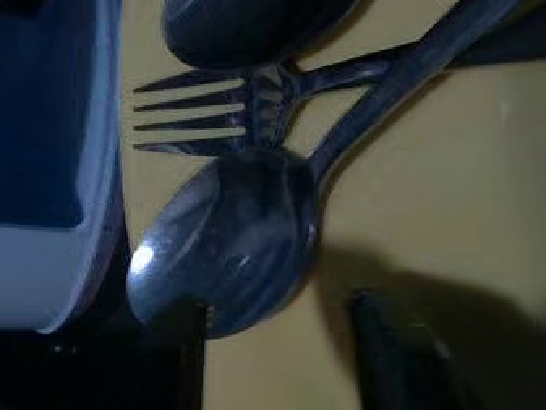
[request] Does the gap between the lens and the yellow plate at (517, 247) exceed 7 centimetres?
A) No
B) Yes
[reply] B
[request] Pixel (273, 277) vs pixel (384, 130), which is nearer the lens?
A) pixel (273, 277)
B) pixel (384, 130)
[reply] B
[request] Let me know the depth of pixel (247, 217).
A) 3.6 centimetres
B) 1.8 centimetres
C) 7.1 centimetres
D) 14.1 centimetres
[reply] D
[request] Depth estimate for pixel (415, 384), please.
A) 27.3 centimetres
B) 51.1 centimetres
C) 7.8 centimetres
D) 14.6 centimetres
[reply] C
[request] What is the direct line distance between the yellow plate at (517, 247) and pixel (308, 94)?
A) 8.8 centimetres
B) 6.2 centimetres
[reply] B
